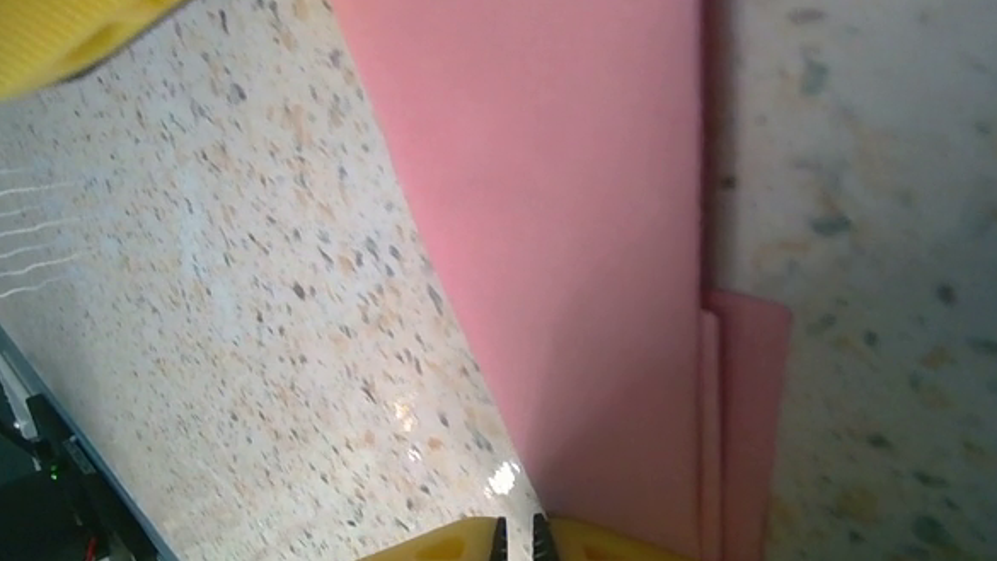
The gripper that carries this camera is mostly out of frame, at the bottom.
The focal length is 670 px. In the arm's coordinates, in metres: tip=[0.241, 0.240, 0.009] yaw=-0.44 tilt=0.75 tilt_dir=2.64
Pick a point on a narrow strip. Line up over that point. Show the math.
Narrow strip: at (749, 398)
Where the gripper would land: (546, 531)
Offset right in the picture ≈ 0.027 m
Offset up in the picture ≈ 0.035 m
Picture right, in the arm's axes = (cos(yaw), sin(yaw)) = (cos(-0.44), sin(-0.44)) = (0.905, -0.426)
Picture up, in the arm's axes = (-sin(yaw), cos(yaw)) = (0.426, 0.905)
Move = offset right * picture right + offset up * picture up = 0.027 * (0.905, -0.426) + 0.035 * (0.426, 0.905) = (0.039, 0.020) m
Target = tip + move = (0.241, 0.240) + (0.039, 0.020) = (0.280, 0.260) m
Distance to move = sqrt(0.039^2 + 0.020^2) = 0.044 m
Lined up to begin with (within 0.02 m)? 0.044 >= 0.02, so no
